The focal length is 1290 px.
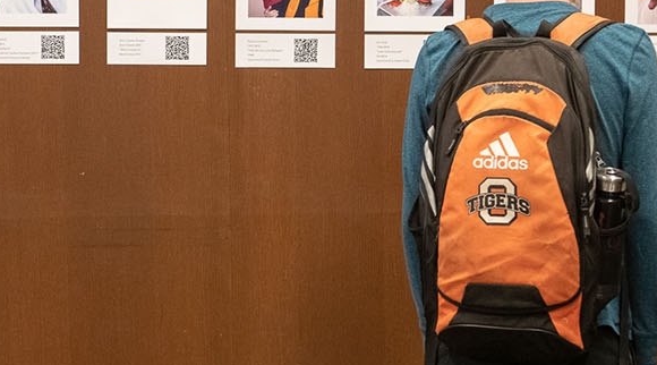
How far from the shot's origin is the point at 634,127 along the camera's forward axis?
224cm

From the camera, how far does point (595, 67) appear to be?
2212mm

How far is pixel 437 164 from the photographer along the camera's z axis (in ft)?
7.12

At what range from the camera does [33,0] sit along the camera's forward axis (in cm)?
338

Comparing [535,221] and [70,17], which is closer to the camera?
[535,221]

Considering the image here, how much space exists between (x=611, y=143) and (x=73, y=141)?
1.66 meters

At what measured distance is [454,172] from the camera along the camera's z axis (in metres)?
2.10

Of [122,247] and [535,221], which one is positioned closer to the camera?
[535,221]

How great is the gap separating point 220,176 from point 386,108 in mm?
481

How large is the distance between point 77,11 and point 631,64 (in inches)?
66.2

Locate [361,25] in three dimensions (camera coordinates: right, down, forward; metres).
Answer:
(0.09, -0.42, 3.42)

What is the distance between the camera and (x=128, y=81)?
341cm

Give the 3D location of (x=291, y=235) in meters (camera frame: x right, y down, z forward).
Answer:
(-0.10, 0.14, 3.48)

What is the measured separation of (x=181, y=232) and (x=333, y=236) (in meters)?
0.41

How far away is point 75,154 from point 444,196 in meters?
1.56

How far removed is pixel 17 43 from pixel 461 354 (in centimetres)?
173

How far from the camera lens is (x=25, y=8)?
11.1 feet

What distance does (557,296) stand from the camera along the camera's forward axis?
2.08m

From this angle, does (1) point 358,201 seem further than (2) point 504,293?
Yes

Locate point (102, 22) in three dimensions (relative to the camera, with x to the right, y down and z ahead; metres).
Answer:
(-0.60, -0.43, 3.39)

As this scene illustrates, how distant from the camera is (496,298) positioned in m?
2.08
